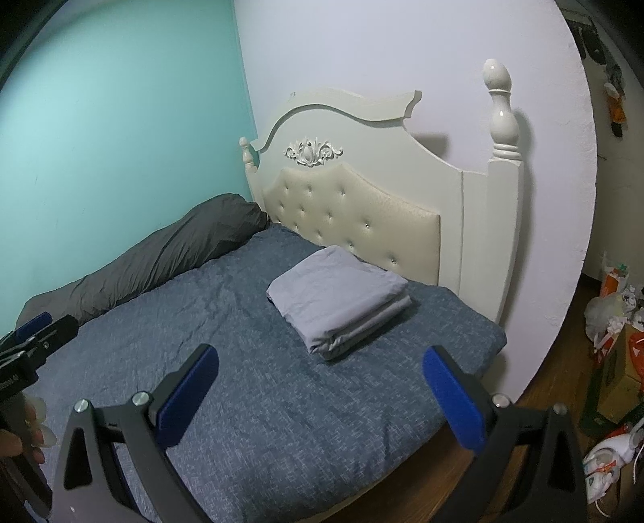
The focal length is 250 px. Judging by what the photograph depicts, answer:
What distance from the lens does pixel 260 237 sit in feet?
3.88

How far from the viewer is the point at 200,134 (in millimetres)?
1037

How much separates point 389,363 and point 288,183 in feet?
2.58

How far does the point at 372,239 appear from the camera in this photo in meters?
0.73

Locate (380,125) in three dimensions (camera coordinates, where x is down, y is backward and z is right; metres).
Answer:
(-0.358, -0.511, 0.144)

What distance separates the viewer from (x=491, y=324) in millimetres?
466

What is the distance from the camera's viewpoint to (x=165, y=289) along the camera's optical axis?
990 millimetres

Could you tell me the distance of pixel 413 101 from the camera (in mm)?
404

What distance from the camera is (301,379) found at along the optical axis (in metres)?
0.48

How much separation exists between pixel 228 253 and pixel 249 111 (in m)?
0.77

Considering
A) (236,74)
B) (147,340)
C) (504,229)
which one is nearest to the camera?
(504,229)

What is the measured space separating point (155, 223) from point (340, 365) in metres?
1.23

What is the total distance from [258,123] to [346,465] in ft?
4.51

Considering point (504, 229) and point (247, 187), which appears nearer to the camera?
point (504, 229)

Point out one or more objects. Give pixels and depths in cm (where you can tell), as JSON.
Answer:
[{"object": "floor", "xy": [561, 365]}, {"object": "garment", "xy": [339, 299], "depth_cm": 51.0}]

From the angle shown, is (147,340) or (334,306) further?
(147,340)

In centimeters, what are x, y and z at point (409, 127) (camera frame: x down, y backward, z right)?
(-37.5, -52.6, 22.8)

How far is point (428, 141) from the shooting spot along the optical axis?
0.51 m
